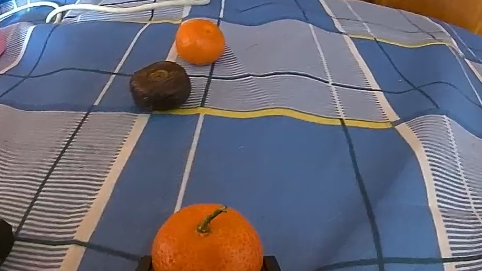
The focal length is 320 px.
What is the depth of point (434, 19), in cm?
35.6
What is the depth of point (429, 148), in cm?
16.0
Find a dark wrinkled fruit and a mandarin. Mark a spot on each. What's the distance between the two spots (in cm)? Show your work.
Dark wrinkled fruit: at (159, 85), depth ≈ 19.4 cm
Mandarin: at (206, 249), depth ≈ 9.8 cm
Gap across the image ≈ 8.5 cm
Depth gap = 19.4 - 9.8 = 9.6 cm
Distance = sqrt(gap across the image^2 + depth gap^2) = sqrt(8.5^2 + 9.6^2) = 12.8 cm
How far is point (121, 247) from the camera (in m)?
0.133
